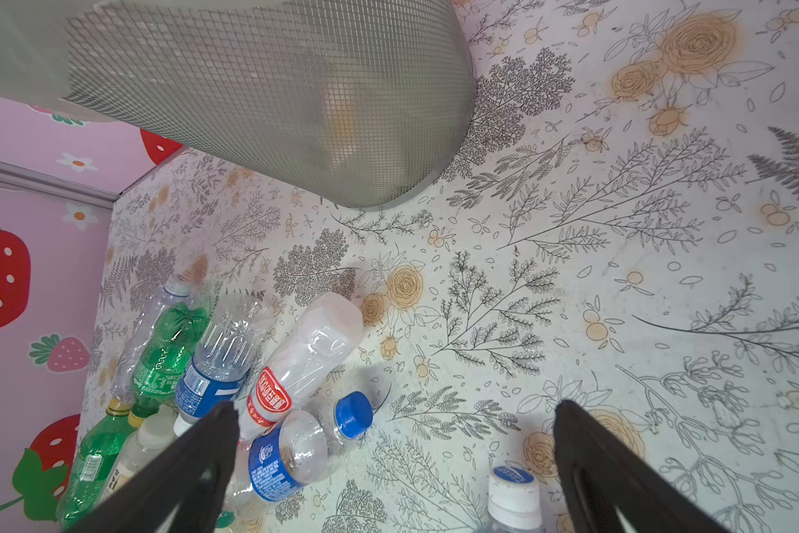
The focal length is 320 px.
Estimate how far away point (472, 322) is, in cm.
27.2
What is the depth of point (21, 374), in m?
0.607
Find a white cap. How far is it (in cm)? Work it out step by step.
Position in the image: (515, 512)
Edge pixels: (488, 497), (539, 497)
Size in the image = 539 − 488 = 51 px
Physical size ≈ 3.0 cm
Distance from the camera = focal length × physical size / size in the image = 320 × 3.0 / 51 = 18.8 cm
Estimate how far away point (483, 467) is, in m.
0.245
